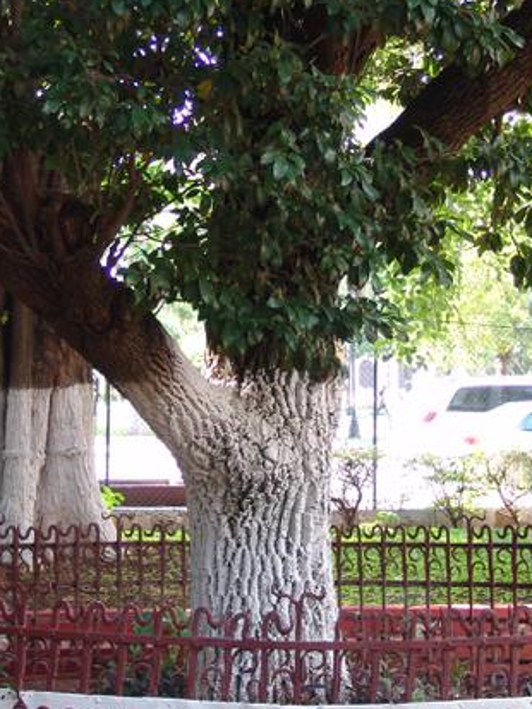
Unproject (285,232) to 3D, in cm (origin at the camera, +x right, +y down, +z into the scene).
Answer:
(8, -50, 564)

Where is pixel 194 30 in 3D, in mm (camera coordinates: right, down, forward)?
(-295, -1338, 5632)

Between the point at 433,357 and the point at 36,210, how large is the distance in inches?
1416

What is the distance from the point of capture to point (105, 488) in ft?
50.5

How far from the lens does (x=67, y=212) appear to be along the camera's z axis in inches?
255

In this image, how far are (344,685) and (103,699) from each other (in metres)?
1.20

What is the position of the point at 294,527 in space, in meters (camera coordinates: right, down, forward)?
(0.13, 0.80, 6.45)

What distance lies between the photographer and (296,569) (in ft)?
21.1

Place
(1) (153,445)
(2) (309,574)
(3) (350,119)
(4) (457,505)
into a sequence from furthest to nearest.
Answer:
1. (1) (153,445)
2. (4) (457,505)
3. (2) (309,574)
4. (3) (350,119)

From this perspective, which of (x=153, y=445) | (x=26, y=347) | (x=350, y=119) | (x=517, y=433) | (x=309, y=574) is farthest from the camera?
(x=153, y=445)

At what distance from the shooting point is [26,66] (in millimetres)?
5503

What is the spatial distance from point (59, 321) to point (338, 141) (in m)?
1.72

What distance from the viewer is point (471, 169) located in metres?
6.67

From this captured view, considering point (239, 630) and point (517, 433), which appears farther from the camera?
point (517, 433)

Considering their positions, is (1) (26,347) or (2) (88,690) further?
(1) (26,347)

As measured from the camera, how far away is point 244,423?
6.36 meters

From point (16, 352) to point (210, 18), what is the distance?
607cm

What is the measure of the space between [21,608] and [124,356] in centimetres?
129

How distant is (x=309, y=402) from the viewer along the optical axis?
6.49 m

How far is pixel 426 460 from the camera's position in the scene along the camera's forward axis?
1575cm

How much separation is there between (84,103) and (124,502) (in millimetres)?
11495

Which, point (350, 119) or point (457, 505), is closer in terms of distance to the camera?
point (350, 119)

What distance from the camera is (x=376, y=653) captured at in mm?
5279
